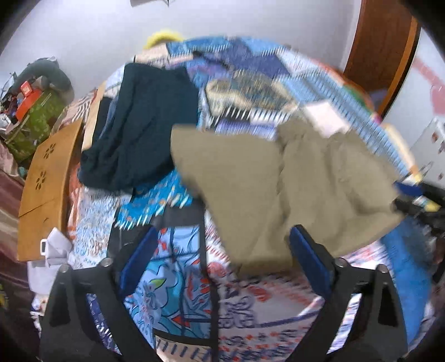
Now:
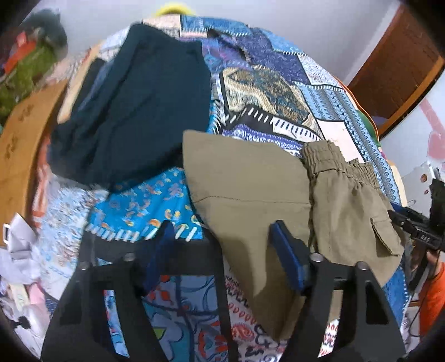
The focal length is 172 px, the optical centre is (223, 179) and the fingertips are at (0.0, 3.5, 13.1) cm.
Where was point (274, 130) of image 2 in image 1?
[251, 122]
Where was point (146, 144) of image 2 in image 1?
[154, 154]
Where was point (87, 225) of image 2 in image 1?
[115, 223]
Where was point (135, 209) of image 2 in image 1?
[151, 202]
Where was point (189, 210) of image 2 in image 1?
[182, 187]
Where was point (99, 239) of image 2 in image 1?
[125, 230]
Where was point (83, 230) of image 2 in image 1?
[111, 226]
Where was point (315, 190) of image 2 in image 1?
[283, 159]
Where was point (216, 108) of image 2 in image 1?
[202, 117]
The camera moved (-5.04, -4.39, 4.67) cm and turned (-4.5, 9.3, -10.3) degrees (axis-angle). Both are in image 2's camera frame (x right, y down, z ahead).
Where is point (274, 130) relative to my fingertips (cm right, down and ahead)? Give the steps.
In image 1: (251, 122)
Lens distortion: small
Without the rotation = (251, 122) rotated by (4.5, -9.3, 10.3) degrees = (234, 111)
Disparity in x = 234 - 274 = -40 px
Pixels from centre = 234 - 223 = 11 px
Depth = (focal length * move right - pixels from centre * move ahead) / disparity = (172 * (-5.04) - 11 * 4.67) / (-40) = (-866.88 - 51.37) / (-40) = -918.25 / (-40) = 23.0 cm
Right of the camera ~ 7.3 cm
Down from the camera ~ -7.0 cm
Offset = (right, down, depth) - fingertips = (7.3, -7.0, 23.0) - (0.0, 3.5, 13.1) = (7.3, -10.5, 9.9) cm
Between the fingers? no
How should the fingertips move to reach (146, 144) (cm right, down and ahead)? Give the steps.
In image 1: (154, 154)
Lens distortion: small
Without the rotation = (154, 154) rotated by (4.5, -9.3, 10.3) degrees = (125, 121)
Disparity in y = 121 - 144 = -23 px
Pixels from centre = 121 - 179 = -58 px
Depth = (focal length * move down - pixels from centre * move ahead) / disparity = (172 * (-4.39) - (-58) * 4.67) / (-23) = (-755.08 - (-270.86)) / (-23) = -484.22 / (-23) = 21.1 cm
Right of the camera ~ -10.3 cm
Down from the camera ~ -4.8 cm
Offset = (right, down, depth) - fingertips = (-10.3, -4.8, 21.1) - (0.0, 3.5, 13.1) = (-10.3, -8.3, 8.0) cm
Between the fingers? no
